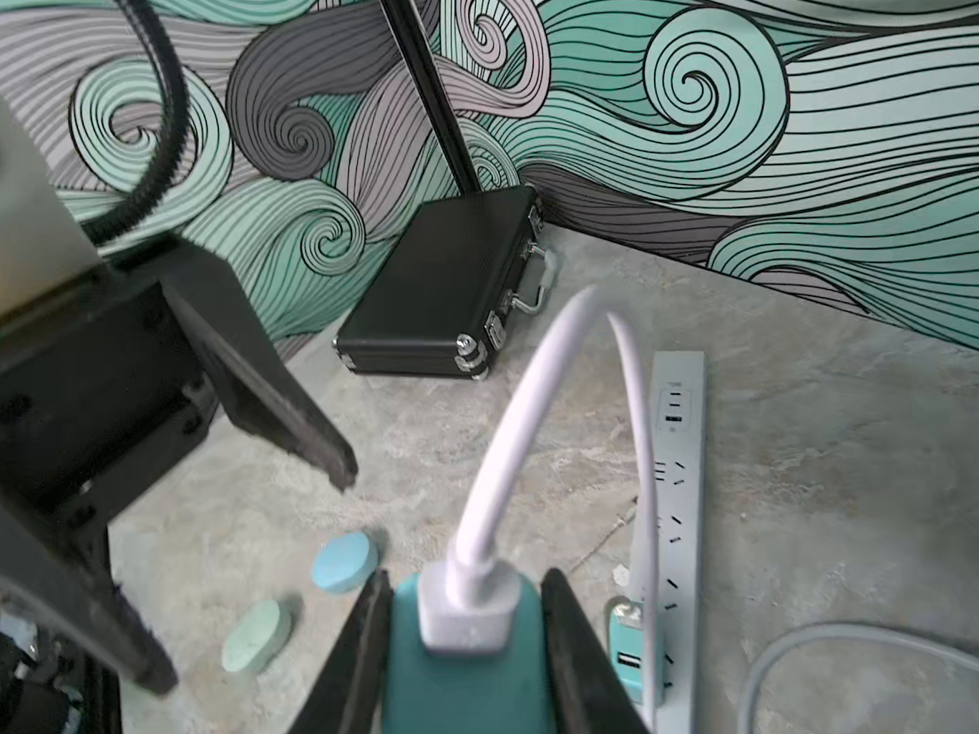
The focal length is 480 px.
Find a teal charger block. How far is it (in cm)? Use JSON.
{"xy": [462, 706], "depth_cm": 6.9}
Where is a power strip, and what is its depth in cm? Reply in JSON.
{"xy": [677, 372], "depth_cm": 43.2}
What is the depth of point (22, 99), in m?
0.523
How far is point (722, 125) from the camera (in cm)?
46.1
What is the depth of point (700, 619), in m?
0.331
